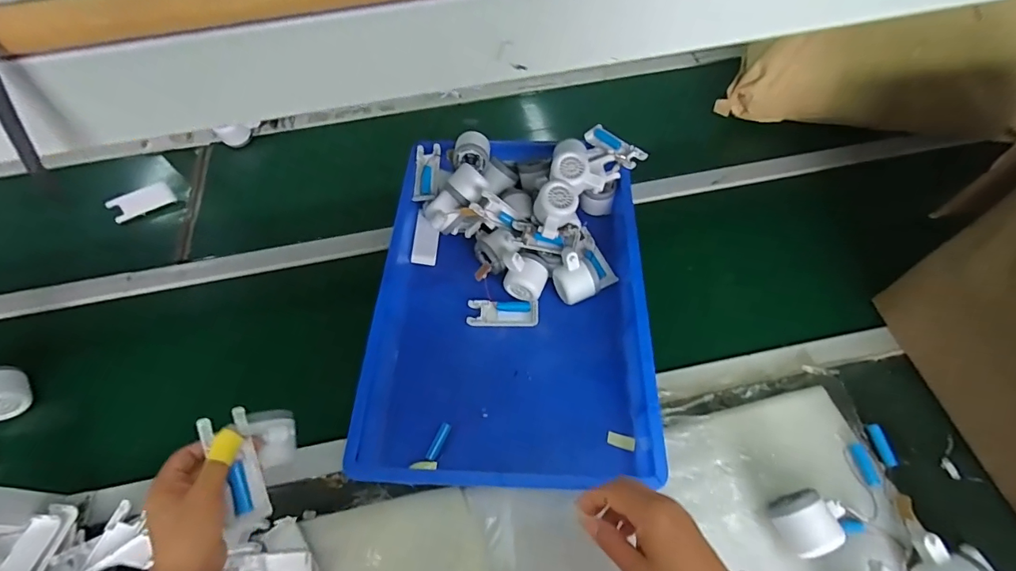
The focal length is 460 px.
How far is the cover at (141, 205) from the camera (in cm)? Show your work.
Opposite edges: (114, 219), (176, 196)
Real size: about 12.1 cm
Size in the image = sqrt((176 - 114)^2 + (219 - 196)^2) = 66 px
Depth = focal length * real size / size in the image = 460 * 12.1 / 66 = 84.3 cm
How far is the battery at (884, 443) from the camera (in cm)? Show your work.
Opposite edges: (870, 423), (893, 468)
Real size: about 6.4 cm
Size in the image = sqrt((893 - 870)^2 + (468 - 423)^2) = 51 px
Depth = focal length * real size / size in the image = 460 * 6.4 / 51 = 57.7 cm
